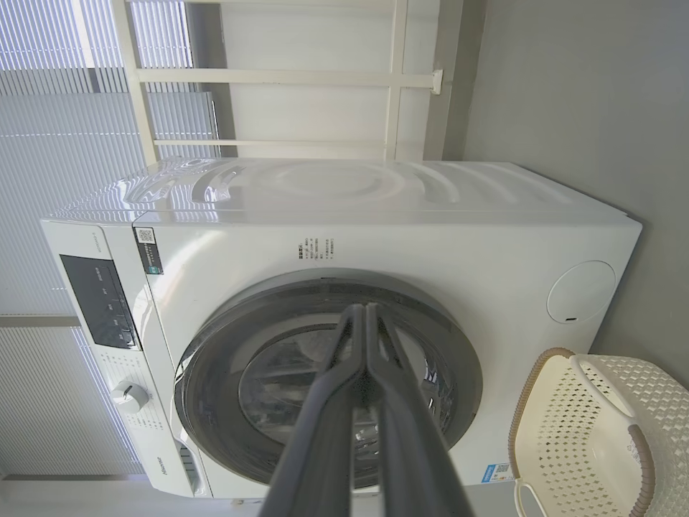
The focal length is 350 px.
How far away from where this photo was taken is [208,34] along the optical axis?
3.314 feet

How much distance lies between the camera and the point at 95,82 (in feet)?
3.683

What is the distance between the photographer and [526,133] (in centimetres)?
76.7

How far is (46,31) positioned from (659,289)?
1652mm

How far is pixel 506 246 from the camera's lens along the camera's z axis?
458 mm

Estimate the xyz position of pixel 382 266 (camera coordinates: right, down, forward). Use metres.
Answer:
(0.051, 0.012, 0.471)

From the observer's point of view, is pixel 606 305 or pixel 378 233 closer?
pixel 378 233

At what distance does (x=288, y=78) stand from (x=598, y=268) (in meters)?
0.953

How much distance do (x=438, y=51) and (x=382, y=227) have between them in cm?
87.9

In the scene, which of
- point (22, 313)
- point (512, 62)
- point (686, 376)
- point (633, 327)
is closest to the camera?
point (686, 376)

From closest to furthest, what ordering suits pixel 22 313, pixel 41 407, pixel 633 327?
pixel 633 327 < pixel 22 313 < pixel 41 407

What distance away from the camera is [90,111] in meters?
1.159

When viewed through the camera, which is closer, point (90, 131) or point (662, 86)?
point (662, 86)

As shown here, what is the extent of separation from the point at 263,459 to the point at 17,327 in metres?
1.595

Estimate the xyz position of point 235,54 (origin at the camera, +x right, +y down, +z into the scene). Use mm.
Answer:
(-321, -604, 1035)

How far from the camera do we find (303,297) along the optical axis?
1.431 ft

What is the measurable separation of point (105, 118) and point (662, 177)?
1465 mm

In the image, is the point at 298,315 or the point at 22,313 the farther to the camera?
the point at 22,313

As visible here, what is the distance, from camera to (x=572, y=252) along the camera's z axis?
469 millimetres

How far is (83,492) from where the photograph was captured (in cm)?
193.2

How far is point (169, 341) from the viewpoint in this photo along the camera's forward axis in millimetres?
502

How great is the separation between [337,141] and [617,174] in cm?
80.3

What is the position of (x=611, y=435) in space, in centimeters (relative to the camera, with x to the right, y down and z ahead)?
(43.1, 28.6, 54.1)
